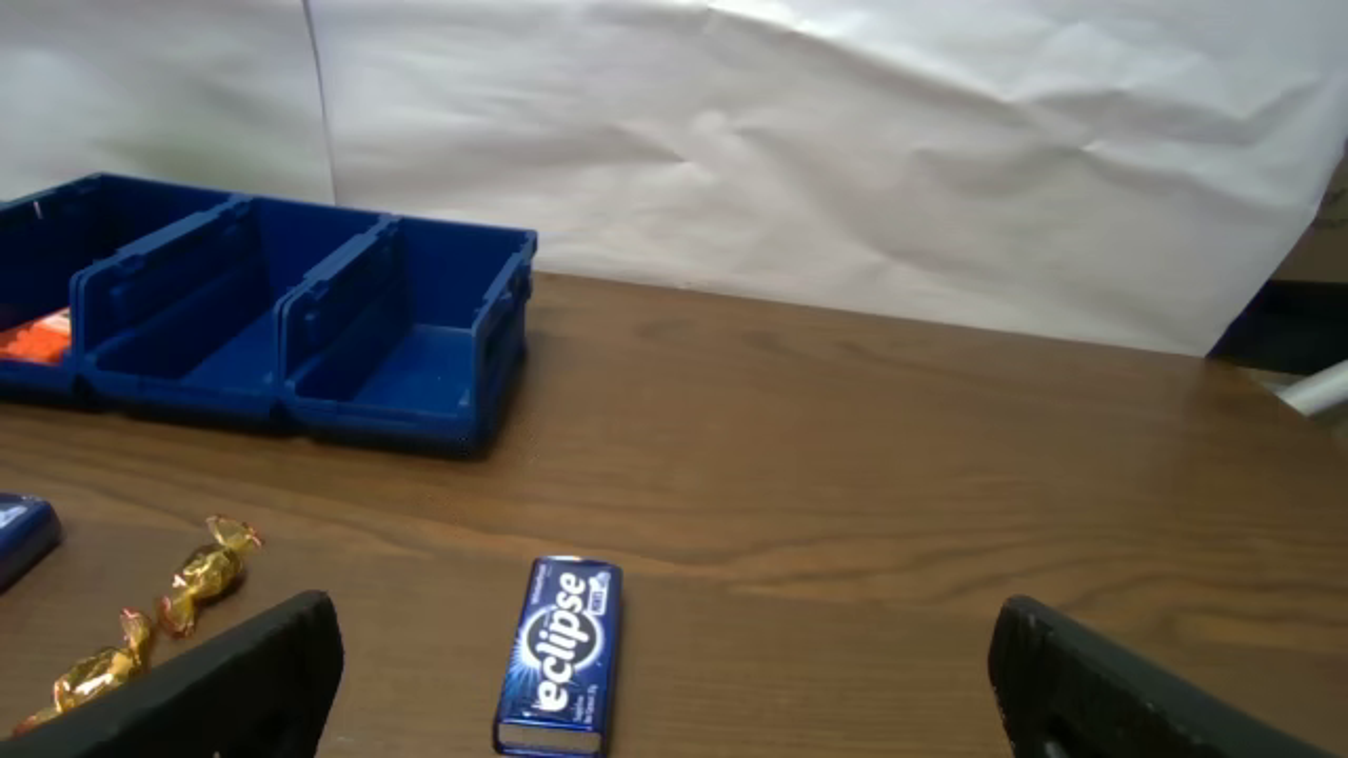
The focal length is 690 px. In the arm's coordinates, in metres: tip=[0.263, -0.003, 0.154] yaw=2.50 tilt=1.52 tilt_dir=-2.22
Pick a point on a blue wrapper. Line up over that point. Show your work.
Blue wrapper: pixel (554, 704)
Going straight down, the gripper lands: below the picture
Error right in the picture ≈ -0.024 m
Error up in the picture ≈ 0.074 m
Picture right, in the arm's axes = (cos(yaw), sin(yaw)) = (cos(2.50), sin(2.50)) = (-0.801, 0.598)
Picture up, in the arm's axes = (-sin(yaw), cos(yaw)) = (-0.598, -0.801)
Move = error right × picture right + error up × picture up = -0.024 × (-0.801, 0.598) + 0.074 × (-0.598, -0.801) = (-0.025, -0.074) m
Target = tip + move = (0.263, -0.003) + (-0.025, -0.074) = (0.238, -0.077) m
Length of the move = √((-0.025)² + (-0.074)²) = 0.078 m
Lined up to begin with (within 0.02 m)? 0.078 ≥ 0.02, so no
